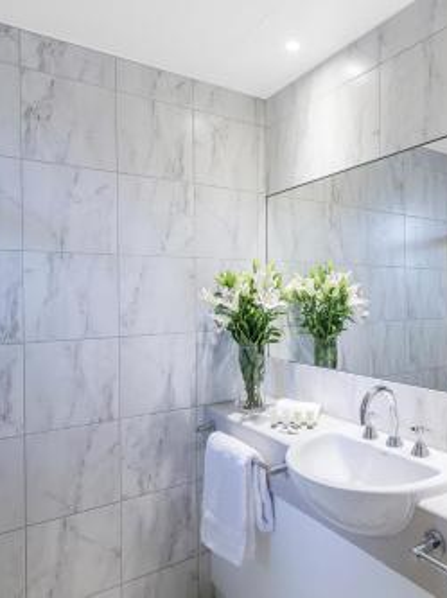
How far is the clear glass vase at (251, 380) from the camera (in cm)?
219.5
